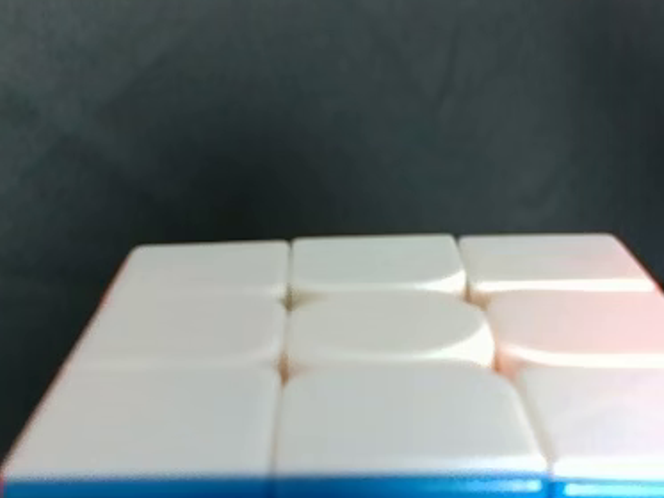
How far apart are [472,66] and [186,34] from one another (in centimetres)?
13.6

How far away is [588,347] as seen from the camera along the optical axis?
0.094 metres

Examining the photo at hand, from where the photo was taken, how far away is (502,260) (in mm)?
116

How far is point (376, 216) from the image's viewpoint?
41.2cm

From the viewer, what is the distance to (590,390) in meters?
0.086

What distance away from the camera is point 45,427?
0.268ft

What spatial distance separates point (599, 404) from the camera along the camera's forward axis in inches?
3.29

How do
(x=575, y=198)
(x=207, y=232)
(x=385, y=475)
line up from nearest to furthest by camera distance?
(x=385, y=475), (x=207, y=232), (x=575, y=198)

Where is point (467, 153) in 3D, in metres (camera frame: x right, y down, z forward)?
(0.055, -0.039, 0.445)

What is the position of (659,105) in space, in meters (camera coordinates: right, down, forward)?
(0.157, -0.068, 0.528)

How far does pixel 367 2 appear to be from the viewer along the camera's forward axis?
0.419 m

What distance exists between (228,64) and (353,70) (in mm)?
56

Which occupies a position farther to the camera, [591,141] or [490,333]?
[591,141]

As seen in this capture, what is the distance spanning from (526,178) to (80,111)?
0.204 meters

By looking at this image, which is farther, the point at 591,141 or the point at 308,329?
the point at 591,141

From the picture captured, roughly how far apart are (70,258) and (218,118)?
74 mm

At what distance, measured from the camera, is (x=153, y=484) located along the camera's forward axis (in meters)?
0.075

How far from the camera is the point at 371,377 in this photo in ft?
0.290

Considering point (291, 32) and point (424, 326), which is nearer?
point (424, 326)

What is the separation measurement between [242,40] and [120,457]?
0.318m

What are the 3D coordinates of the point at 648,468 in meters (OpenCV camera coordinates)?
(0.022, 0.015, 0.075)

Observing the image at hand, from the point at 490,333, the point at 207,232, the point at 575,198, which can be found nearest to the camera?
the point at 490,333
